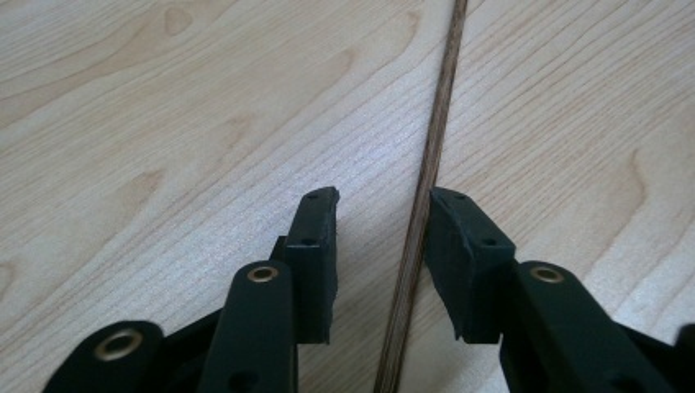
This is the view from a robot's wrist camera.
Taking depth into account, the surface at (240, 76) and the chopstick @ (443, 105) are 8 cm apart.
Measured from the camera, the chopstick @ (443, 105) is 13 cm away.
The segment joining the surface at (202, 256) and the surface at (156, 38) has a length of 9 cm.
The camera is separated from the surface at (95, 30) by 14 cm.
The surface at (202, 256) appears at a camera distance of 11 cm.
